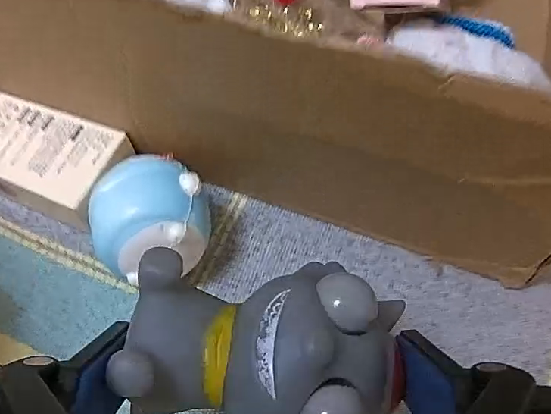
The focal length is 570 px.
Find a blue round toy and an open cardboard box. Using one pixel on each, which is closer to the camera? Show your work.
Blue round toy: pixel (150, 215), depth ≈ 18.6 cm
Open cardboard box: pixel (362, 142), depth ≈ 16.6 cm
Comparison: 16.6 < 18.6
Closer: open cardboard box
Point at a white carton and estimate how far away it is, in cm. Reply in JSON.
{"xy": [36, 157], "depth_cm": 22.3}
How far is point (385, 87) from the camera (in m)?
0.14
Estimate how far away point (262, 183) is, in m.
0.22
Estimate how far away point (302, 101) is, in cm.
16.1
